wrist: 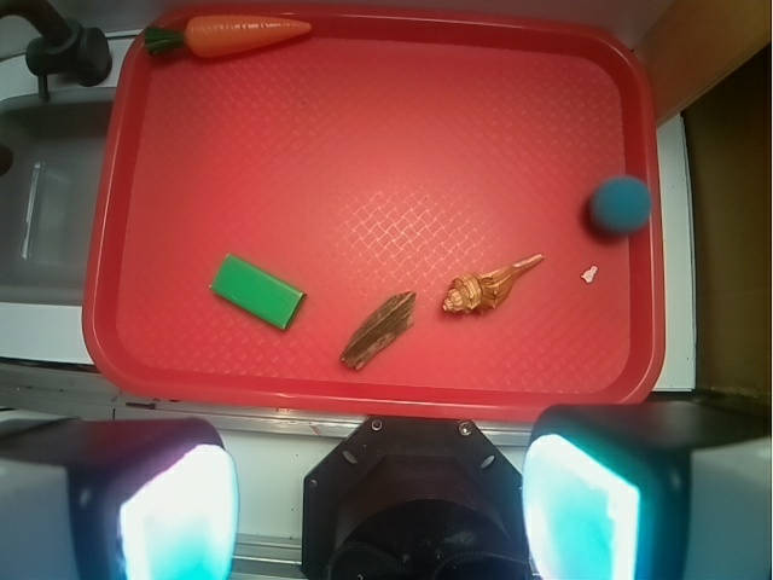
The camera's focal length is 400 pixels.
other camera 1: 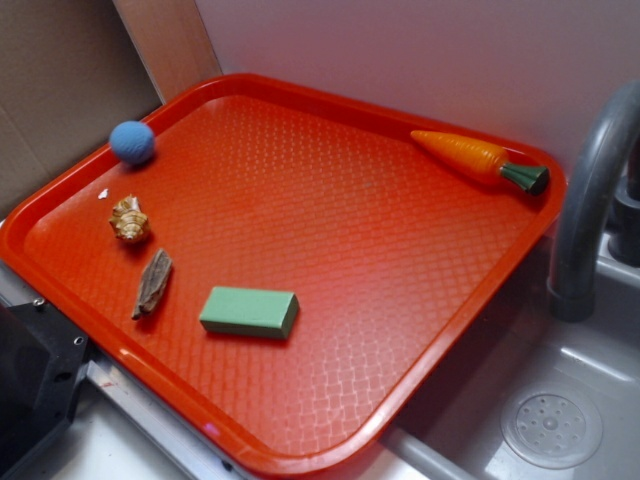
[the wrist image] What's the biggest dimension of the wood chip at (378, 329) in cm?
6.5 centimetres.

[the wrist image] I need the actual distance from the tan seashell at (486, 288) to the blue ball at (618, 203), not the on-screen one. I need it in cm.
10.9 centimetres.

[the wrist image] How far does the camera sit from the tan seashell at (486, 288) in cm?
26.7 centimetres.

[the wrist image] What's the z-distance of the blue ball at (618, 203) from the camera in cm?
26.3 centimetres.

